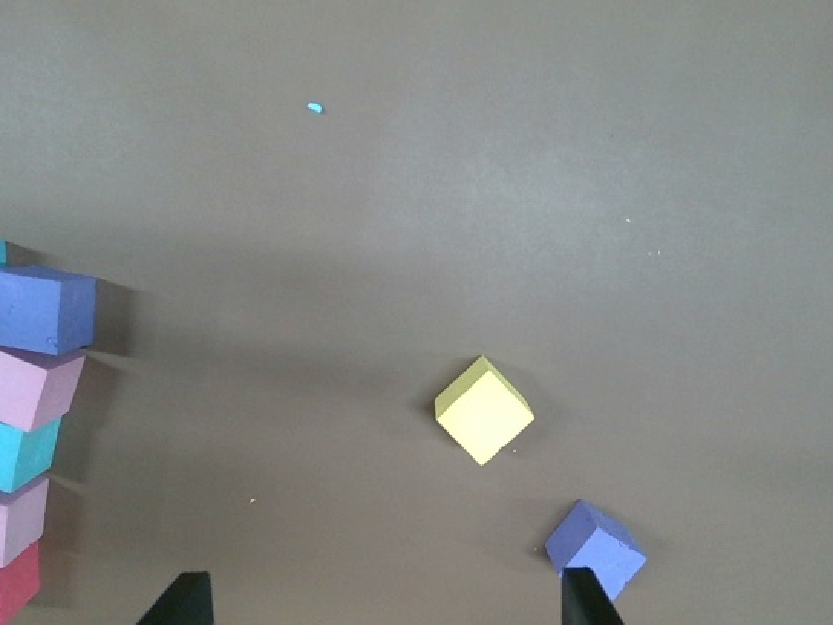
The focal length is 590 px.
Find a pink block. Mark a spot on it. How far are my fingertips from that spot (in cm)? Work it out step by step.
Where the fingertips would meet: pixel (388, 576), depth ≈ 16.4 cm
Pink block: pixel (23, 389), depth ≈ 49.0 cm
Ahead = object depth - fingertip depth = 49.0 - 16.4 = 32.6 cm
Right of the fingertips ≈ -32.6 cm
Down from the fingertips ≈ -3.6 cm
Distance = √(ahead² + right² + down²) = √(32.6² + (-32.6)² + (-3.6)²) = 46.2 cm
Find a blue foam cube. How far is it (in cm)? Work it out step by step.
Position in the image: (588, 538)
Edge pixels: (559, 526), (630, 579)
Size in the image = √((630 - 559)² + (579 - 526)²) = 89 px
Actual size ≈ 7.8 cm
Distance from the camera = focal length · actual size / size in the image = 590 · 7.8 / 89 = 51.7 cm
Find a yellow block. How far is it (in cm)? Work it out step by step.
Position in the image: (483, 412)
Edge pixels: (455, 382), (509, 440)
Size in the image = √((509 - 455)² + (440 - 382)²) = 79 px
Actual size ≈ 6.9 cm
Distance from the camera = focal length · actual size / size in the image = 590 · 6.9 / 79 = 51.5 cm
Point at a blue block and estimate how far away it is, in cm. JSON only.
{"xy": [0, 457], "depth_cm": 50.3}
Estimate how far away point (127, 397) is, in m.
0.55
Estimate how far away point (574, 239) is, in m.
0.53
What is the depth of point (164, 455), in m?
0.57
